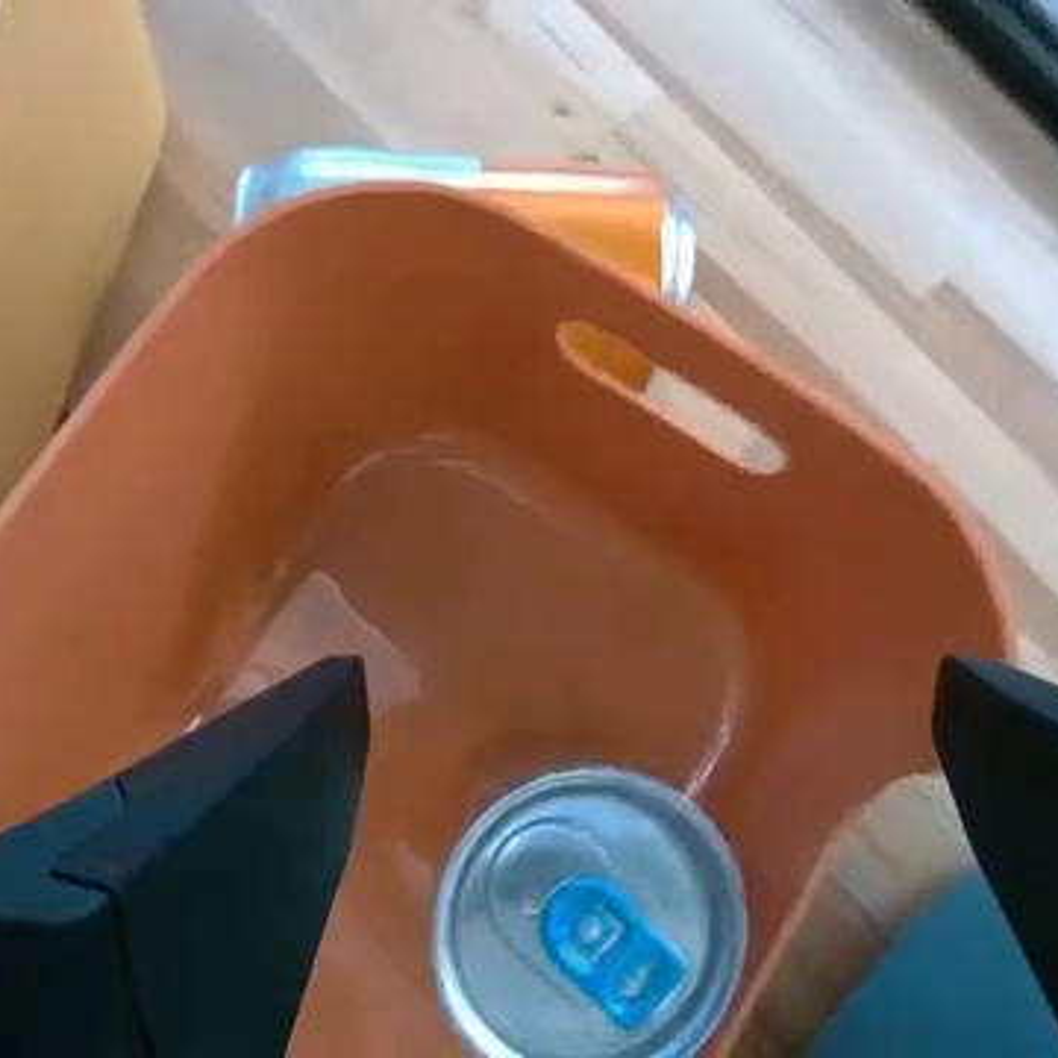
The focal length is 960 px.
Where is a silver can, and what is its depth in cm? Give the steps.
Position in the image: (592, 886)
Edge pixels: (436, 912), (745, 912)
Size in pixels = 745 - 436 = 309 px
Real size ~ 5.2 cm
Depth = focal length * real size / size in pixels = 960 * 5.2 / 309 = 16.2 cm
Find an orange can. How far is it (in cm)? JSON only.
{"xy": [598, 204], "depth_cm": 25.9}
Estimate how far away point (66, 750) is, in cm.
23.4
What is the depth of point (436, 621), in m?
0.294
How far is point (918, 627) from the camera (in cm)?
21.4
